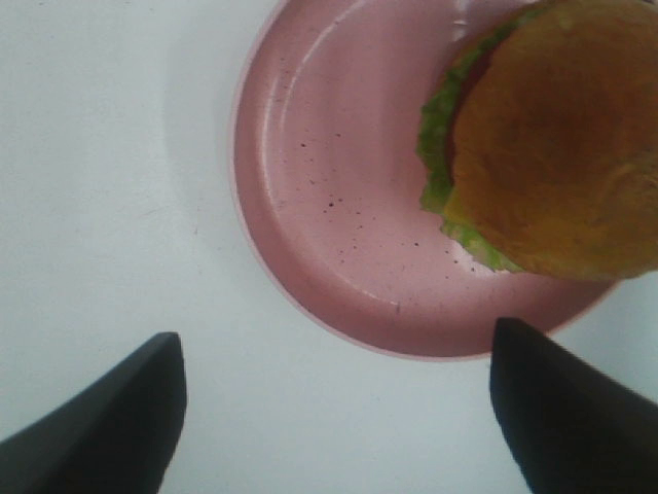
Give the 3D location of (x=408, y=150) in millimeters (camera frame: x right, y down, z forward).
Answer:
(40, -39, 260)

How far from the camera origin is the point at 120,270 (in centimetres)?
27.5

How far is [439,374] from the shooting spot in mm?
300

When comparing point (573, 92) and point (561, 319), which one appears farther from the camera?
point (561, 319)

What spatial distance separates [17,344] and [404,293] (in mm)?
212

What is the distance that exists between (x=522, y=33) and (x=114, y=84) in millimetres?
186

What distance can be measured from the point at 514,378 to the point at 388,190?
16.7cm

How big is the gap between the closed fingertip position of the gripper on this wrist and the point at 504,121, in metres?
0.119

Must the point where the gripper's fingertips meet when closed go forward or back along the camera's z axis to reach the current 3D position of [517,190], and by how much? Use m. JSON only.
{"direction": "forward", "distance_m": 0.068}

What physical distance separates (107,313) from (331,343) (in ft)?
0.406

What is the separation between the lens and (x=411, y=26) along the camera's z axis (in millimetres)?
244

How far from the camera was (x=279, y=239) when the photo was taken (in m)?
0.261

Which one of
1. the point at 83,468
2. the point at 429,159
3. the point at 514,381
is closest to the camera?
the point at 83,468

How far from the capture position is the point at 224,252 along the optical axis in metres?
0.276

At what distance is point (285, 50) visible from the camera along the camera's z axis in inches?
9.35

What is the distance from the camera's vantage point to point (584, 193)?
17.3cm

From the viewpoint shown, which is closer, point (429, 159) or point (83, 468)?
point (83, 468)

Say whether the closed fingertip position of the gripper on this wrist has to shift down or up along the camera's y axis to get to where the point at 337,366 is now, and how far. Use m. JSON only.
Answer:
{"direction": "down", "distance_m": 0.040}

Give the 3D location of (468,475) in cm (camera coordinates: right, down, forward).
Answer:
(8.5, 15.1, 31.8)

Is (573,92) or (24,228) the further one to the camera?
(24,228)

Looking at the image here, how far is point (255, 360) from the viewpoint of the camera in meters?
0.292

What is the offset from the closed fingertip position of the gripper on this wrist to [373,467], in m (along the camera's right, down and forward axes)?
(0.022, 0.105, 0.197)

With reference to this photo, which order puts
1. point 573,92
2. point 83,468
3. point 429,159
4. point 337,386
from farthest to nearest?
point 337,386 > point 429,159 > point 573,92 > point 83,468

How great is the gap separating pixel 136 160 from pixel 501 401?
213 millimetres

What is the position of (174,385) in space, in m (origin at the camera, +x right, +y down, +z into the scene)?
(-0.033, 0.033, 0.110)

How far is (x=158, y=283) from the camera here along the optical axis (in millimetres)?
278

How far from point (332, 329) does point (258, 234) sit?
0.062m
